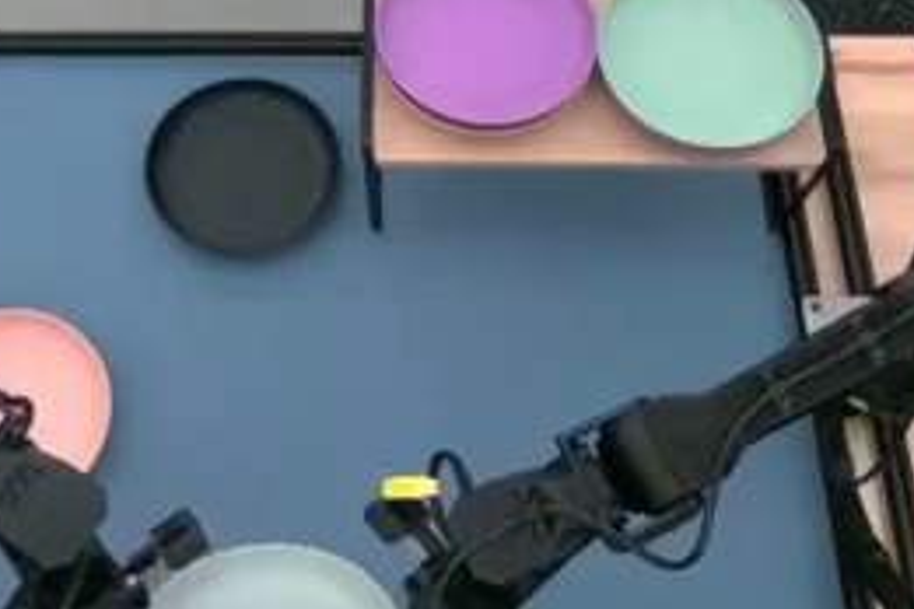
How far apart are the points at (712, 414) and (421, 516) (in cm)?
21.4
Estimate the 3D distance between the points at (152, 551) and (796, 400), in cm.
42.9
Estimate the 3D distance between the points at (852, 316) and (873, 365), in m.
0.03
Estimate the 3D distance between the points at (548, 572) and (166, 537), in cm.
25.9
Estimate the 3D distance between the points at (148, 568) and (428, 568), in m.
0.19
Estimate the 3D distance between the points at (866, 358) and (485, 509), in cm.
24.0
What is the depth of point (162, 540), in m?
0.77
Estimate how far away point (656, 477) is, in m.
0.69
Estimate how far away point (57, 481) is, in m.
0.67
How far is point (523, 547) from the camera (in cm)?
65.3
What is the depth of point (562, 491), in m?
0.65
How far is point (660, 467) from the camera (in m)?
0.69
